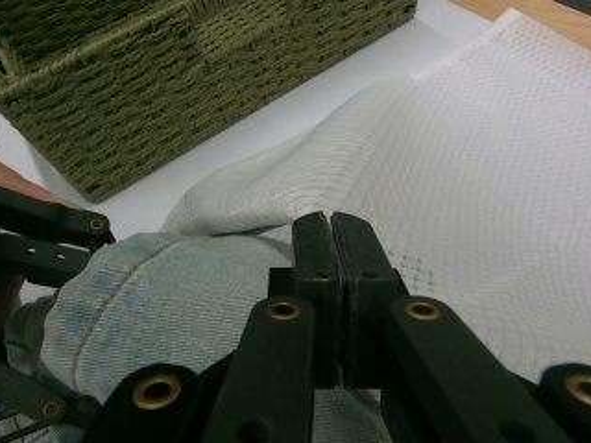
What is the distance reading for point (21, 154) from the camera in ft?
1.302

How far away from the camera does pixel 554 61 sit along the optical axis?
348 millimetres

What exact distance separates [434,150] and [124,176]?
10.19 inches

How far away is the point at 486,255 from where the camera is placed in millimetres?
266

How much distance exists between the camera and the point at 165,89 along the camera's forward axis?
0.314m

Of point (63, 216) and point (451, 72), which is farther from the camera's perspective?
point (451, 72)

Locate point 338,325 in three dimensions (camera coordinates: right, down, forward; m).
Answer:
(0.009, 0.021, 0.081)

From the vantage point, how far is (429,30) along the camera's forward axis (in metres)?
0.405

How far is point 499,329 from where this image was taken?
0.723 ft

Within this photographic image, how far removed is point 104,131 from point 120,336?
0.772 ft

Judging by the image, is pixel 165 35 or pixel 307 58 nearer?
pixel 165 35

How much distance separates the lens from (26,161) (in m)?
0.389

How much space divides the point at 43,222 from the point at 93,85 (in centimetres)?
16.5

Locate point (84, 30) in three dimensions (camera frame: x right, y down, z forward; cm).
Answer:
(-25.1, -22.7, 47.2)

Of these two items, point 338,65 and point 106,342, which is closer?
point 106,342

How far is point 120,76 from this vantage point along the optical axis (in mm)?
288

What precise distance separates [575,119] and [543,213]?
98 millimetres

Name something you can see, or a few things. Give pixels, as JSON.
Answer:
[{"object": "denim", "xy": [170, 296]}, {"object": "mesh bag", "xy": [494, 167]}]
